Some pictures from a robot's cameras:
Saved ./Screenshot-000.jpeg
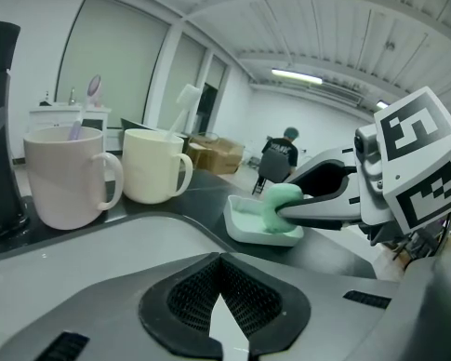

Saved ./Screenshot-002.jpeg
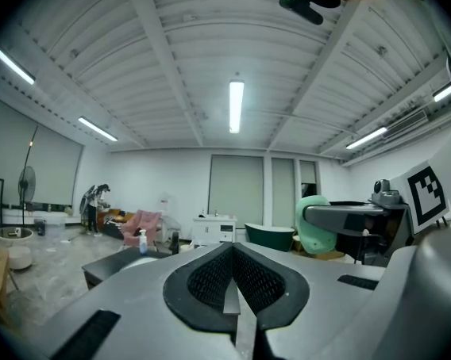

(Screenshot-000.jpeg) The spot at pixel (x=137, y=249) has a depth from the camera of 0.12 metres.
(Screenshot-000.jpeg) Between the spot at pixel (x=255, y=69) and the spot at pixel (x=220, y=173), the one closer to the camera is the spot at pixel (x=220, y=173).
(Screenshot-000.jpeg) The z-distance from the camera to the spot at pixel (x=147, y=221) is 0.16 metres.
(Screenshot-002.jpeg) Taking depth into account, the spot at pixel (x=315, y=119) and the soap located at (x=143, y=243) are 3.26 metres apart.
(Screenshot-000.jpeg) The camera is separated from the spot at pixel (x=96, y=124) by 1.29 metres.
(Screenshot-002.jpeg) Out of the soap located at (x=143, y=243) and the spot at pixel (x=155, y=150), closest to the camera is the soap located at (x=143, y=243).
